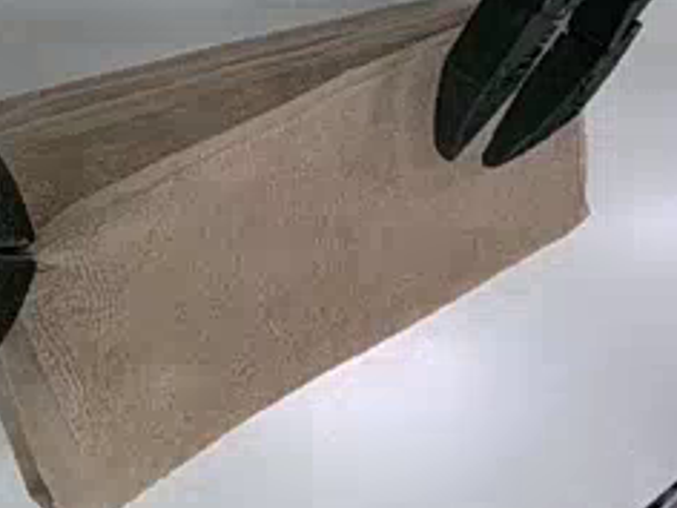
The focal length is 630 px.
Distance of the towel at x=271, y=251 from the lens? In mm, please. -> About 318mm from the camera.
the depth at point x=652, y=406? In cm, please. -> Roughly 63.2cm.
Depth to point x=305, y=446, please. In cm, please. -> It's 38.1cm away.
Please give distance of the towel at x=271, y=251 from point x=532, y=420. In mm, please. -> Close to 303mm.
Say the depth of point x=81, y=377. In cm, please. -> The camera is 26.2cm from point x=81, y=377.
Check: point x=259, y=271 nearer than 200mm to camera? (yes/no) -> no
